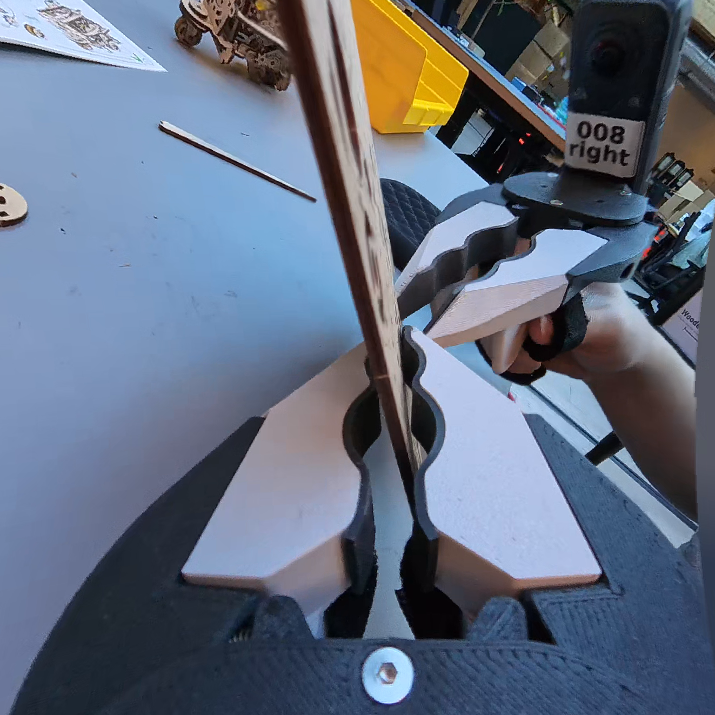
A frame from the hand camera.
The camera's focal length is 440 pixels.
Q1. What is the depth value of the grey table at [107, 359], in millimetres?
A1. Looks like 164 millimetres.

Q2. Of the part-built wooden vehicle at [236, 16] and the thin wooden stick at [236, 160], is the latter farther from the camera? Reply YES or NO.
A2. NO

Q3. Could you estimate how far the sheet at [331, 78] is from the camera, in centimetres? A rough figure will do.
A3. Depth: 6 centimetres.

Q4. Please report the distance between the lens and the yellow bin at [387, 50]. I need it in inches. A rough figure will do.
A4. Its depth is about 20 inches.

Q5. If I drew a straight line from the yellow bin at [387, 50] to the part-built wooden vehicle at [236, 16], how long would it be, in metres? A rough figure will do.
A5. About 0.20 metres.

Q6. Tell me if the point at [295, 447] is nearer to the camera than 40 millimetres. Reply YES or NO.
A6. NO

